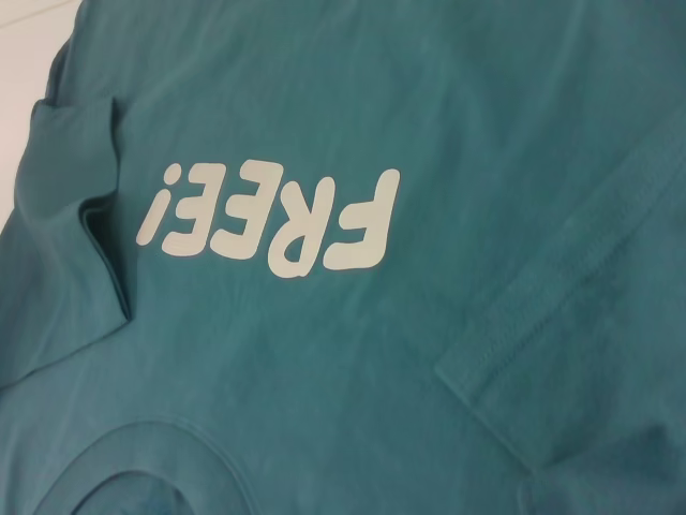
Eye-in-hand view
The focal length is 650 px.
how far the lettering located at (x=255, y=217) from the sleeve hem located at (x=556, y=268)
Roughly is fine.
about 16 cm

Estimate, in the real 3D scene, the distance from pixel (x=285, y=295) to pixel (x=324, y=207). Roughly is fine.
about 5 cm

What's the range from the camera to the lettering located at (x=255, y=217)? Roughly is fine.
about 33 cm

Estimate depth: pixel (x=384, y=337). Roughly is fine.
about 27 cm

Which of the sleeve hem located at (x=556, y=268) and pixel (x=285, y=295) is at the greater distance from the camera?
pixel (x=285, y=295)

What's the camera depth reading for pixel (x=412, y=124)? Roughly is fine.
about 29 cm

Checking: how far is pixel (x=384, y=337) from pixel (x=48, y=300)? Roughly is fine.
about 25 cm

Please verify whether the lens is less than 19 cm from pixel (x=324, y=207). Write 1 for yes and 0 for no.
0

